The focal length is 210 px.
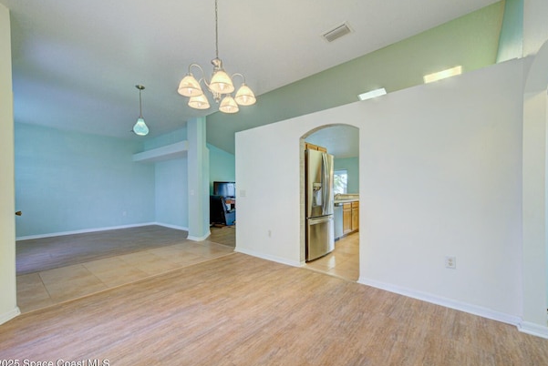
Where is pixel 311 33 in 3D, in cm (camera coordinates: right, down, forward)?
(43, -170, 242)

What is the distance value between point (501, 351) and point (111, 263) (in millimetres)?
4906

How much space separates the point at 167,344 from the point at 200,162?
13.5 feet

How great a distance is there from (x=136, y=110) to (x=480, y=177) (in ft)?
19.7

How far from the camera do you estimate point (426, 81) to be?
10.8 feet

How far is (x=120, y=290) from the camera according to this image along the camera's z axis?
2.59 meters

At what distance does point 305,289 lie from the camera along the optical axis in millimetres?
2567

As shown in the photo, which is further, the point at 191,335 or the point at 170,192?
the point at 170,192

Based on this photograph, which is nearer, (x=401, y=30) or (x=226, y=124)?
(x=401, y=30)

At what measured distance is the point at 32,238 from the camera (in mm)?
5511

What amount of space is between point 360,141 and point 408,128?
1.80 ft

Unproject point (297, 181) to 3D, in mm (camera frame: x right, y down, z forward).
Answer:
(385, -17, 3366)

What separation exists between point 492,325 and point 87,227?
29.2 feet

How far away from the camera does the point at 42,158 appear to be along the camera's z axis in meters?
5.75

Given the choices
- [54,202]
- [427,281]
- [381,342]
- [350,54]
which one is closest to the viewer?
[381,342]

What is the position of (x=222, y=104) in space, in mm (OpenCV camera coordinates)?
(-568, -863, 2337)

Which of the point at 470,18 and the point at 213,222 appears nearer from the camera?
the point at 470,18

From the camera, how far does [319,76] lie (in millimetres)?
3624

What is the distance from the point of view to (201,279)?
2.91 metres

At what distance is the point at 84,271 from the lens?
10.6 ft

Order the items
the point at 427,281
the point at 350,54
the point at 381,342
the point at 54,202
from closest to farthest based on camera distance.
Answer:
the point at 381,342 → the point at 427,281 → the point at 350,54 → the point at 54,202

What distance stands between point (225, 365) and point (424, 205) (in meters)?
2.39

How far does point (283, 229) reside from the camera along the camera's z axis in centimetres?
353
